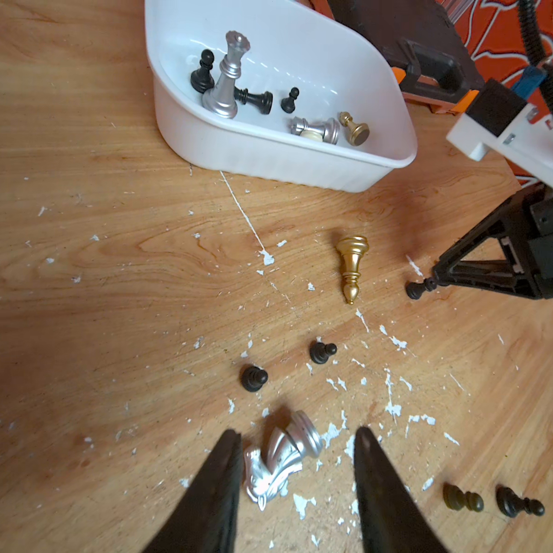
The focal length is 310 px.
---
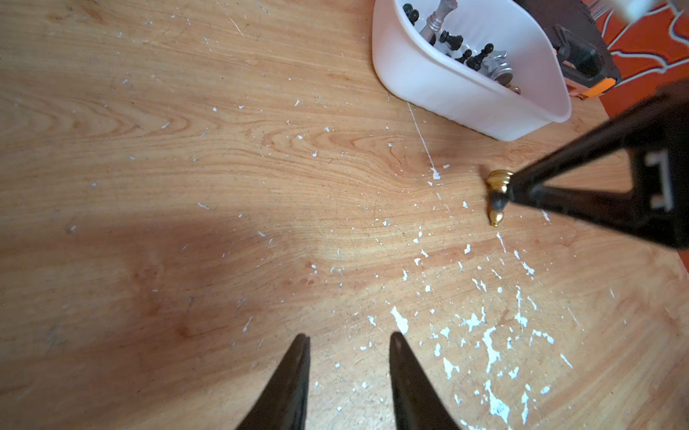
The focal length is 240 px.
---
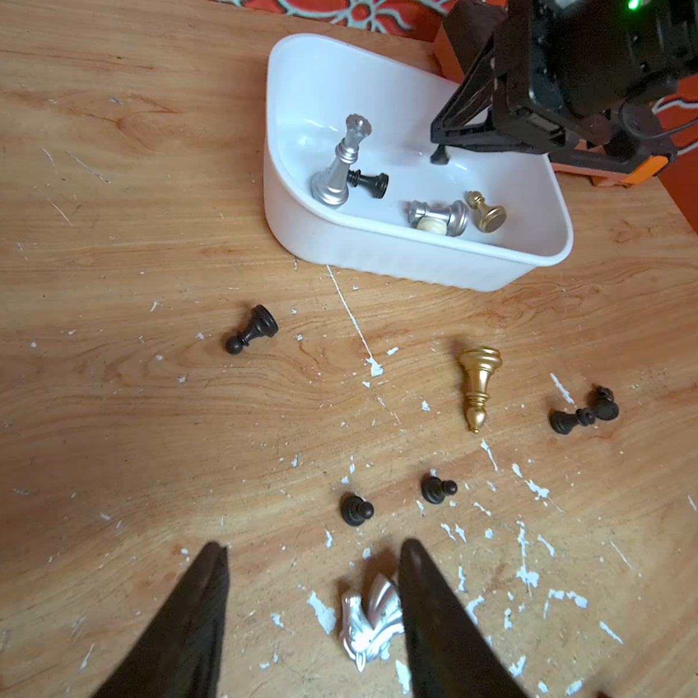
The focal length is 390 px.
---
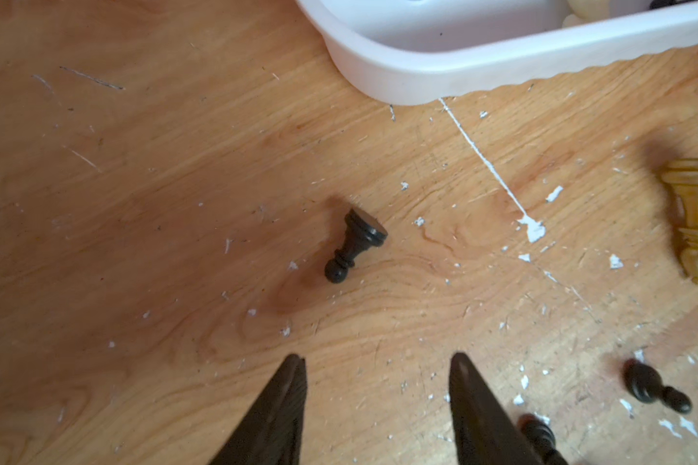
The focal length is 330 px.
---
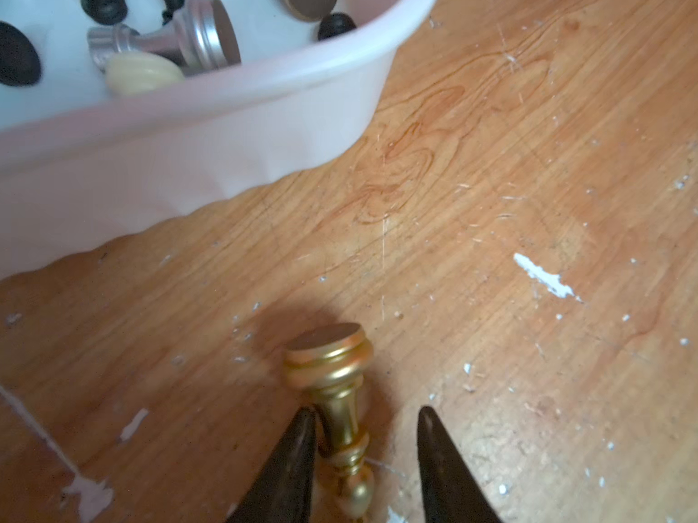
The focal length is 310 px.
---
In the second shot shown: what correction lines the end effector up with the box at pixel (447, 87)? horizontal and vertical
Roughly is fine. 4 inches to the right and 3 inches up should do it.
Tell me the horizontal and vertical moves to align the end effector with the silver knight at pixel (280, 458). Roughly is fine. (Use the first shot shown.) Adjust 0 inches to the left and 4 inches down.
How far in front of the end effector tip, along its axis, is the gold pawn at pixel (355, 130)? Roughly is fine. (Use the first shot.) 12 inches from the fingertips.
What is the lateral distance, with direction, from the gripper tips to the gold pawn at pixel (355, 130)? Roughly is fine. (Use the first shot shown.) Just about 3 inches to the right.
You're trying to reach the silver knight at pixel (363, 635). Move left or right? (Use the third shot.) That's right.
